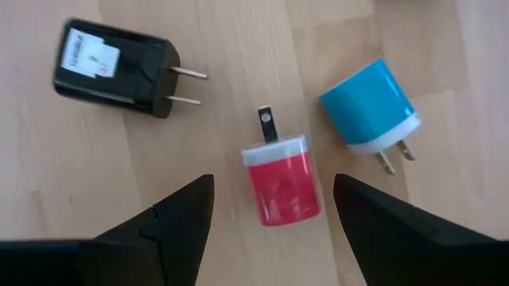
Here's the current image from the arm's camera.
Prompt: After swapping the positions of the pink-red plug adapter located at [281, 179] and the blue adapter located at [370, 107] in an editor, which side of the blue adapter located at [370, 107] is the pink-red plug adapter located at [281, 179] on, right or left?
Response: right

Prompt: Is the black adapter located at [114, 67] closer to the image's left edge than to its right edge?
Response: yes

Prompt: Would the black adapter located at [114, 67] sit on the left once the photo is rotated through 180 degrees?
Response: no

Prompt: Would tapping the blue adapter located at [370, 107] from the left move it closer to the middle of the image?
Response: no

